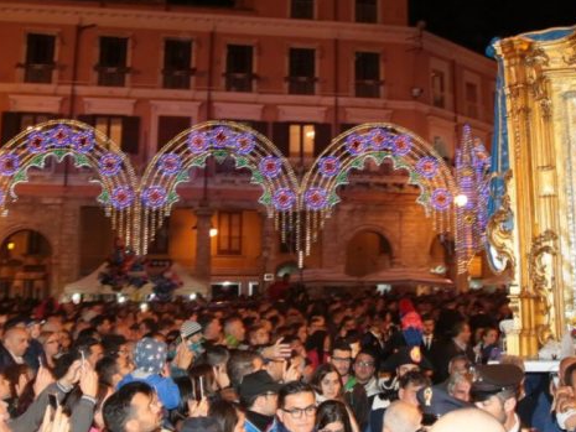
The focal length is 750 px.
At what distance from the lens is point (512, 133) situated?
1021 cm

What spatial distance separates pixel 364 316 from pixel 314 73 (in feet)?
63.8

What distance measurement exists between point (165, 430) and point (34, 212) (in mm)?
26107

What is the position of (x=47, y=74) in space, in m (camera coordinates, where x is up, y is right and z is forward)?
(5.68, -9.67, 29.82)

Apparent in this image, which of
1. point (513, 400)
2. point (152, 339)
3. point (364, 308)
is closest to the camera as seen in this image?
point (513, 400)

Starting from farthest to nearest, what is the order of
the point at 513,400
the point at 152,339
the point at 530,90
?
the point at 530,90 > the point at 152,339 > the point at 513,400

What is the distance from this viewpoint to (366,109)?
31715 millimetres

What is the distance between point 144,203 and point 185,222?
36.0 feet

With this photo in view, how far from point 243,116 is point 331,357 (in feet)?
77.9

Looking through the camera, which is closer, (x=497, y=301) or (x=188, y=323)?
(x=188, y=323)

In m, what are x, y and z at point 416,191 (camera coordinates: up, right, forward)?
(1.02, 5.25, 31.10)

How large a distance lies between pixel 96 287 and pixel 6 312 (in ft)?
25.2

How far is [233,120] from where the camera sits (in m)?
30.6

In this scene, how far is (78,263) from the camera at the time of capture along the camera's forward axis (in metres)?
29.5

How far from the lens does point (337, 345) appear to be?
26.8 feet

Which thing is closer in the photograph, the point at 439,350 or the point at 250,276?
the point at 439,350

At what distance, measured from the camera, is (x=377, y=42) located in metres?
32.2

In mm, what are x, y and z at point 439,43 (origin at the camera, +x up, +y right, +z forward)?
(7615, 6665, 33493)

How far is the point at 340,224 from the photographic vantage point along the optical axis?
30729mm

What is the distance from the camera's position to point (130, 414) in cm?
420

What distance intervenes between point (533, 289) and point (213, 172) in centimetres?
2134

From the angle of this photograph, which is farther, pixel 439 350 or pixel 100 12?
pixel 100 12

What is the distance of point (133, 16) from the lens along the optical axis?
3050 centimetres
